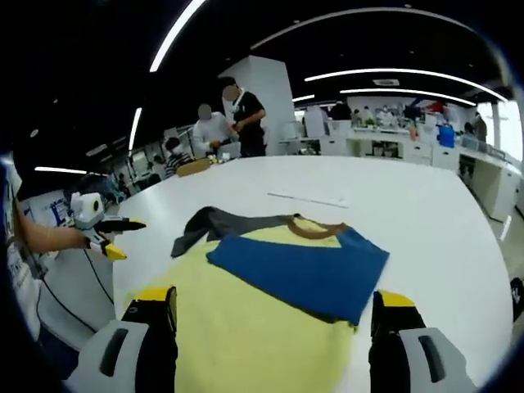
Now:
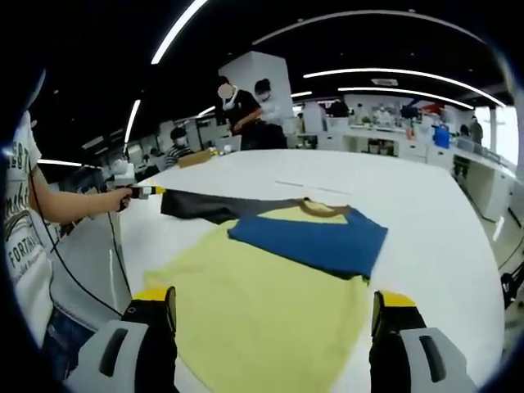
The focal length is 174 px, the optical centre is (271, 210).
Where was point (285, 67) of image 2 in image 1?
[285, 71]
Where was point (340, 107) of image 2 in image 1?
[342, 110]
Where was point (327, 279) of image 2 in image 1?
[305, 321]
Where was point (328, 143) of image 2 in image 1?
[331, 147]
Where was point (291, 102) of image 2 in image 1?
[292, 107]
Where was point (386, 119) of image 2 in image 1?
[390, 120]
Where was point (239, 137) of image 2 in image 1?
[238, 144]
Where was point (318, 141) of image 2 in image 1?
[320, 145]
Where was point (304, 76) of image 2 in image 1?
[305, 79]
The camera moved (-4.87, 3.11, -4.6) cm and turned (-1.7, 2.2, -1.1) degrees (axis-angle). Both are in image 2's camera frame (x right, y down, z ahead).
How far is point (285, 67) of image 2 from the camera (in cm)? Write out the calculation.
Same point in image 1: (285, 71)
Lens distortion: too large to triangulate
Depth ≈ 270.1 cm
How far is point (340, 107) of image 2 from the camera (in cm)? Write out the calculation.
Same point in image 1: (342, 110)
Lens distortion: too large to triangulate
Depth ≈ 363.2 cm
